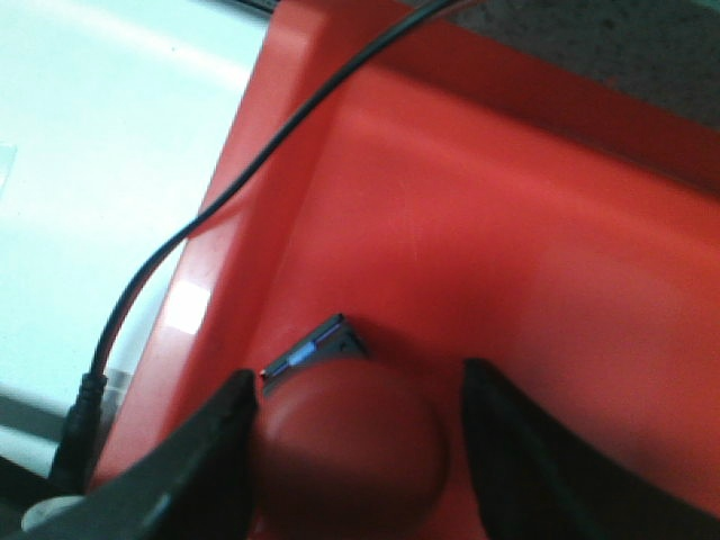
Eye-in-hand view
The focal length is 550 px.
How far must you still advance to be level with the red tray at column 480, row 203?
8.0 cm
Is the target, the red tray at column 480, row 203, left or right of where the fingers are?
right
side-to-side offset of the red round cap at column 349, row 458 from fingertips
0.4 cm left
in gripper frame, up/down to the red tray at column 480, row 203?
2.3 cm up
